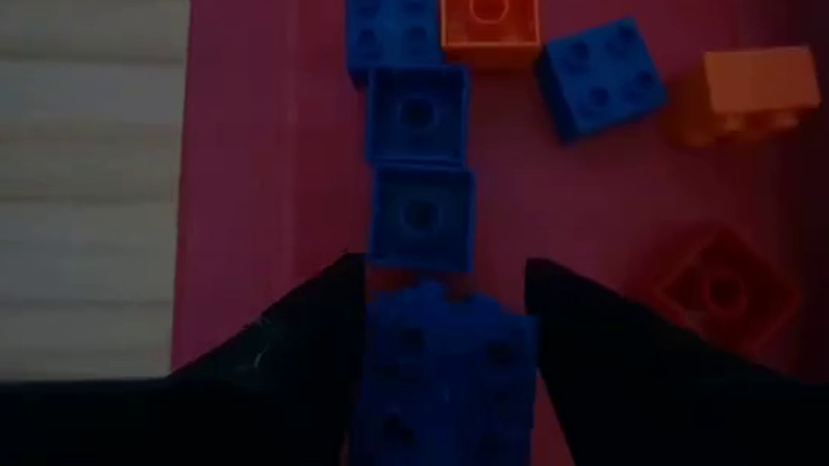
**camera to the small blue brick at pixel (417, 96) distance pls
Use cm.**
Around 16.8 centimeters

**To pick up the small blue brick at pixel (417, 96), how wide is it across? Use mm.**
Around 31 millimeters

